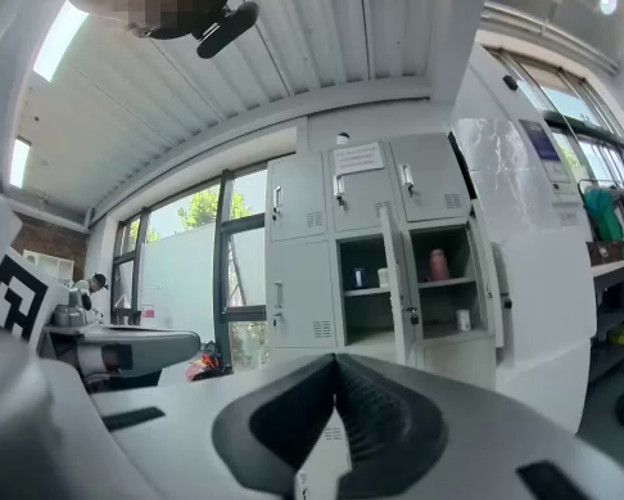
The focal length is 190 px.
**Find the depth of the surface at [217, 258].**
around 1.785 meters

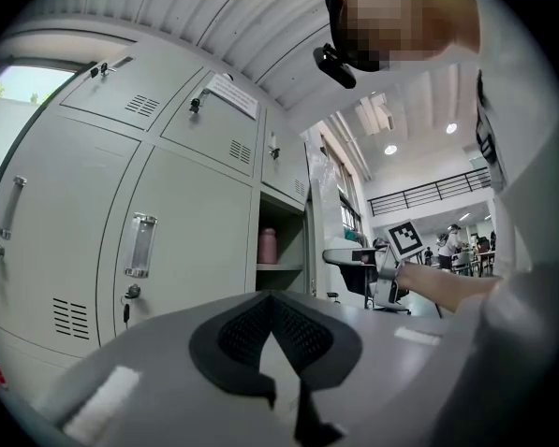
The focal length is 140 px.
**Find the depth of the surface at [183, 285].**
around 0.215 meters

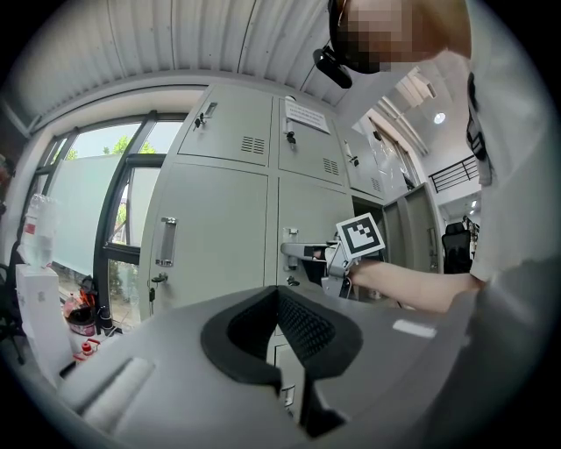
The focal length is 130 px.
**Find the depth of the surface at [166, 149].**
around 0.945 meters

